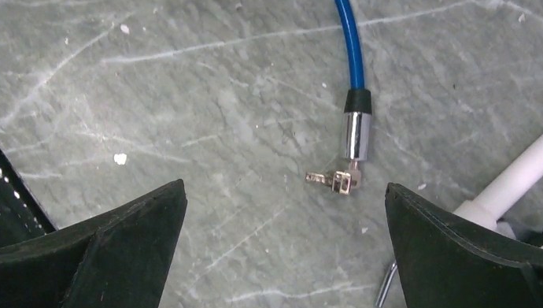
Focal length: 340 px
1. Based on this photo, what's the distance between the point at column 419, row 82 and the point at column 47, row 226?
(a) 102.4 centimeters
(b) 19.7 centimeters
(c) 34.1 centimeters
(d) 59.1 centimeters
c
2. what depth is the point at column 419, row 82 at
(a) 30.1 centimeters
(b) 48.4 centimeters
a
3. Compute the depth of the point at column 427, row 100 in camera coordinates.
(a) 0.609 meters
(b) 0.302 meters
b
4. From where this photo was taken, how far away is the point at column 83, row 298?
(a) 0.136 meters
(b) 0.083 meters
b
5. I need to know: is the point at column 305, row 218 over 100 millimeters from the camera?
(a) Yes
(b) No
a
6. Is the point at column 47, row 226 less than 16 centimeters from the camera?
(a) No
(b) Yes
a
